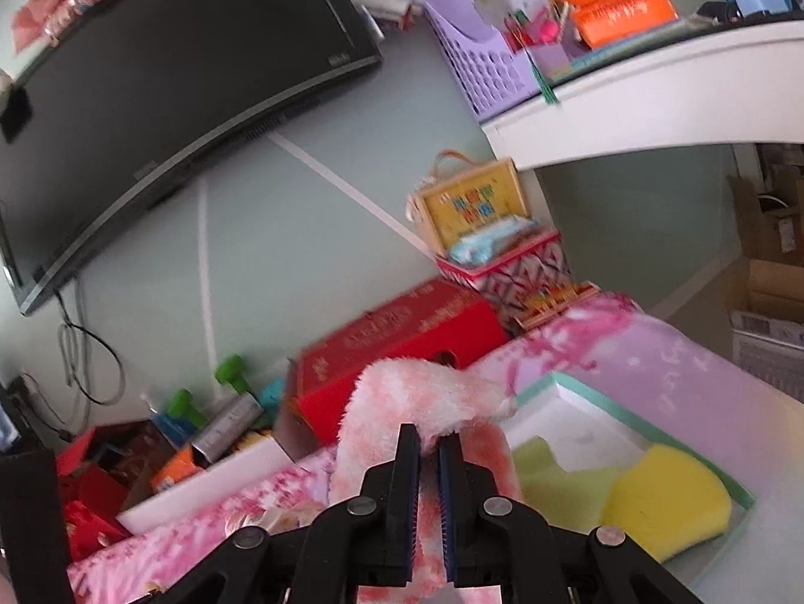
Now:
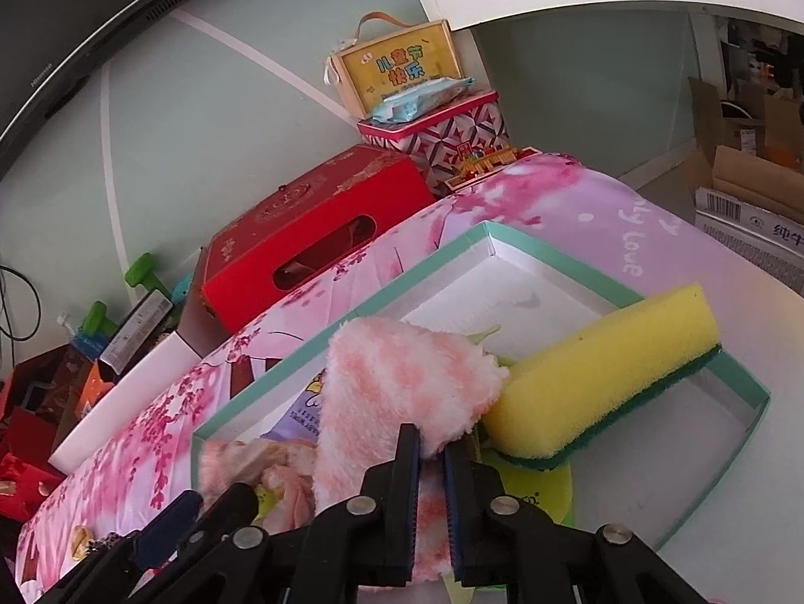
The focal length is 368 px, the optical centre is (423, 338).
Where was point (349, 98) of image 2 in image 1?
[430, 234]
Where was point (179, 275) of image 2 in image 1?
[266, 380]
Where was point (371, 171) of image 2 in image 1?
[453, 311]
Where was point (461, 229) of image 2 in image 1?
[533, 377]
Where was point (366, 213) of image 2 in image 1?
[448, 348]
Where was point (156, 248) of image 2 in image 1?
[244, 352]
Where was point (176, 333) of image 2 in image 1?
[272, 437]
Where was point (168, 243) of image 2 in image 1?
[256, 348]
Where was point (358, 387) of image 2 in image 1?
hidden
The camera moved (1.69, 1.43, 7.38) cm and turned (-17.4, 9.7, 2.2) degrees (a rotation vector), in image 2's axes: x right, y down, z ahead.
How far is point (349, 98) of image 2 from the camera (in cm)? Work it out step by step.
Same point in image 1: (430, 234)
Lens distortion: too large to triangulate
Depth ~ 51.9 cm
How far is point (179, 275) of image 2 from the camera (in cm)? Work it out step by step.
Same point in image 1: (266, 380)
Lens distortion: too large to triangulate
Depth ~ 61.0 cm
